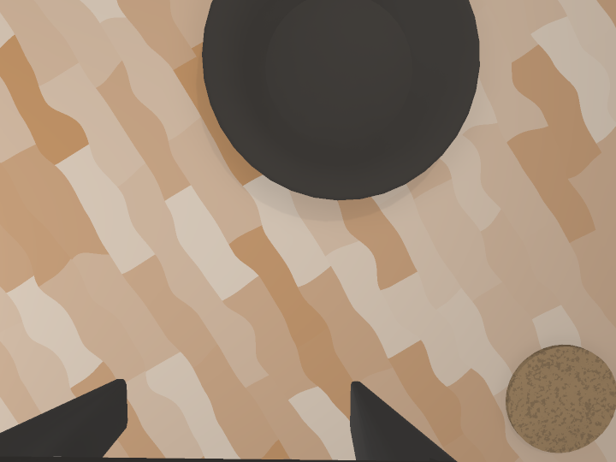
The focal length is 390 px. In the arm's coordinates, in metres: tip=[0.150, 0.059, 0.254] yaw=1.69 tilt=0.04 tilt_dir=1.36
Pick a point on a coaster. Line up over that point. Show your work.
Coaster: at (561, 398)
Going straight down, the gripper lands at: (273, 272)
Gap right in the image ≈ 0.231 m
Gap up in the image ≈ -0.100 m
Image right, in the arm's axes = (cos(yaw), sin(yaw)) = (cos(1.69), sin(1.69)) = (-0.119, 0.993)
Image up, in the arm's axes = (-sin(yaw), cos(yaw)) = (-0.993, -0.119)
Move = gap right × image right + gap up × image up = 0.231 × (-0.119, 0.993) + (-0.100) × (-0.993, -0.119) = (0.072, 0.241) m
Goal = tip + move = (0.150, 0.059) + (0.072, 0.241) = (0.222, 0.300) m
Length of the move = √(0.072² + 0.241²) = 0.252 m
Lined up before moving (within 0.02 m)? 0.252 ≥ 0.02, so no
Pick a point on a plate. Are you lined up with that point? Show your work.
Plate: at (340, 88)
Going straight down, the gripper lands at: (273, 272)
Gap right in the image ≈ 0.049 m
Gap up in the image ≈ 0.137 m
Image right, in the arm's axes = (cos(yaw), sin(yaw)) = (cos(1.69), sin(1.69)) = (-0.119, 0.993)
Image up, in the arm's axes = (-sin(yaw), cos(yaw)) = (-0.993, -0.119)
Move = gap right × image right + gap up × image up = 0.049 × (-0.119, 0.993) + 0.137 × (-0.993, -0.119) = (-0.142, 0.032) m
Goal = tip + move = (0.150, 0.059) + (-0.142, 0.032) = (0.008, 0.091) m
Length of the move = √((-0.142)² + 0.032²) = 0.146 m
Lined up (within 0.02 m)? 0.146 ≥ 0.02, so no
